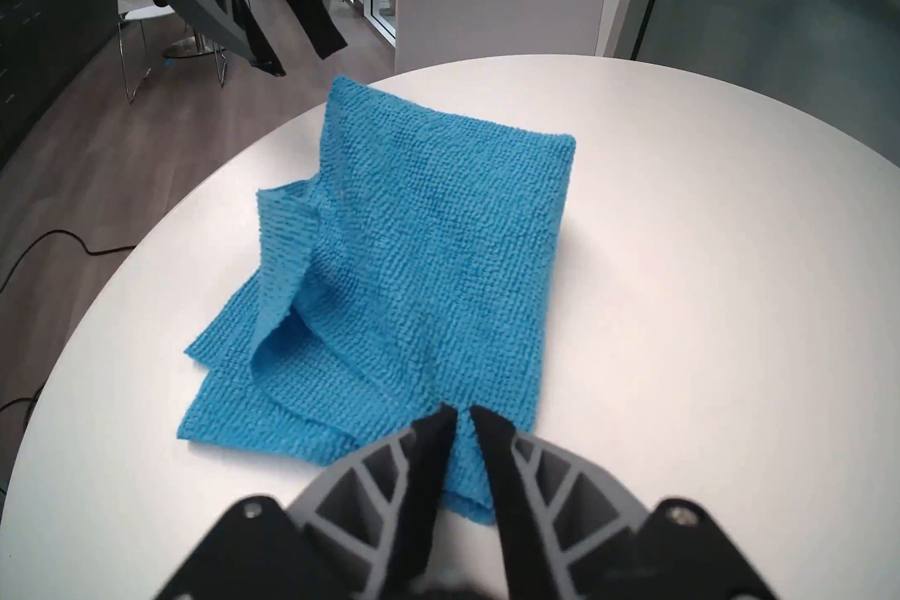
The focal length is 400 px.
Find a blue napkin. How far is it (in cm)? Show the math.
Pixel: (395, 296)
Edges: (260, 254), (543, 334)
Apparent size = sqrt((543 - 260)**2 + (334 - 254)**2) = 294 px
True size ~ 9.7 cm
Depth = focal length * true size / apparent size = 400 * 9.7 / 294 = 13.2 cm
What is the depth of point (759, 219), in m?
0.230
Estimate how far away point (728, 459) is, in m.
0.124
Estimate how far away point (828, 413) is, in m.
0.140
